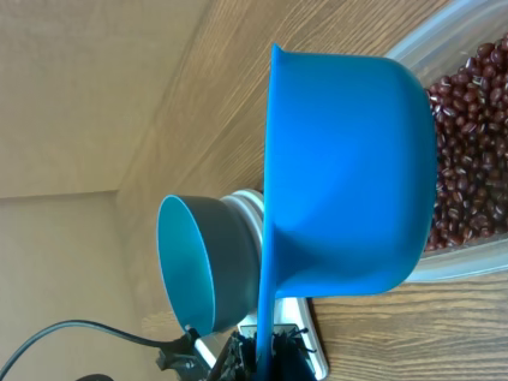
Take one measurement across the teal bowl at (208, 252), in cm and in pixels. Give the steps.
True size ≈ 13.4 cm
Opposite edges: (194, 197), (223, 330)
Size in the image = √((223 − 194)² + (330 − 197)²) = 136 px
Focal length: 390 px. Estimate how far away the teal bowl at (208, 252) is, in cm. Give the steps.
Depth = focal length × true size ÷ size in the image = 390 × 13.4 ÷ 136 = 38.4 cm
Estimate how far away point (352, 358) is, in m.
0.365
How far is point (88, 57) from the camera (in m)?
0.552
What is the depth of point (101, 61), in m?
0.568
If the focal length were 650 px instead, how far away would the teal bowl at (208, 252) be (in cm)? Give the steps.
Depth = focal length × true size ÷ size in the image = 650 × 13.4 ÷ 136 = 64.0 cm
